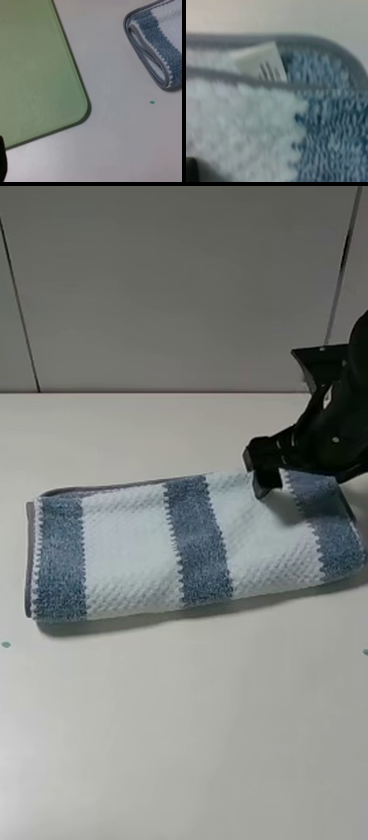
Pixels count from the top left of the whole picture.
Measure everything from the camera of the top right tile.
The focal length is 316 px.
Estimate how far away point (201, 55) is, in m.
0.144
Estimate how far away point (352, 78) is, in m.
0.147
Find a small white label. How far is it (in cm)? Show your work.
Position in the image: (259, 61)
Edge pixels: (239, 71), (281, 60)
Size in the image = √((281 - 239)² + (71 - 60)²) = 43 px
Real size ≈ 2.0 cm
Distance = focal length × real size / size in the image = 316 × 2.0 / 43 = 14.7 cm
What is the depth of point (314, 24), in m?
0.154
